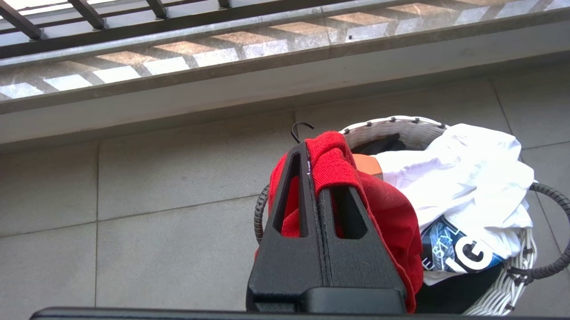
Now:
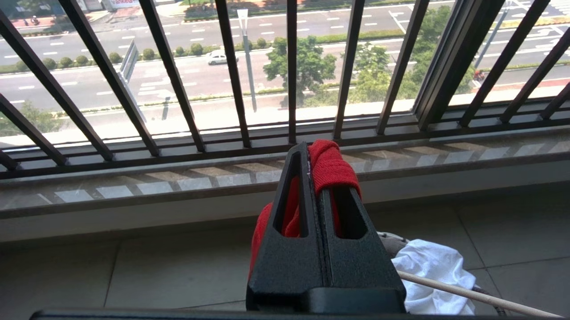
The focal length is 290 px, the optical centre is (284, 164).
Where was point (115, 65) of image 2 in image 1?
out of view
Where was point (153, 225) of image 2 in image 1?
[129, 121]
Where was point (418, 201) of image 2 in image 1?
[449, 75]
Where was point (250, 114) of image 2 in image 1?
out of view
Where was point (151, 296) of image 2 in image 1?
[145, 197]
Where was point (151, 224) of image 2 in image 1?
[126, 121]
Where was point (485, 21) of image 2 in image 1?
out of view
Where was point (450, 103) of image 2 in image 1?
out of view
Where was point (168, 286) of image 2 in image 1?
[160, 187]
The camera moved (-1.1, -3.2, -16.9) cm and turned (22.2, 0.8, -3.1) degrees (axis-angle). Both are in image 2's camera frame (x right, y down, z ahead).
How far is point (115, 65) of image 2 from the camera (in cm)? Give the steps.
In image 1: out of view, so can't triangulate
Depth ≈ 63.9 cm
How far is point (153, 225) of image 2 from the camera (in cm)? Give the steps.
In image 1: (129, 121)
Lens distortion: small
Corrected for the turn = (129, 121) rotated by (-22.2, -0.8, 3.1) degrees = (121, 226)
Parallax in x = 121 - 153 = -32 px
Pixels from centre = 121 - 284 = -163 px
Depth = (focal length · move right - pixels from centre · move ahead) / parallax = (290 · (-1.1) - (-163) · (-16.9)) / (-32) = (-319 - 2754.7) / (-32) = -3073.7 / (-32) = 96.1 cm
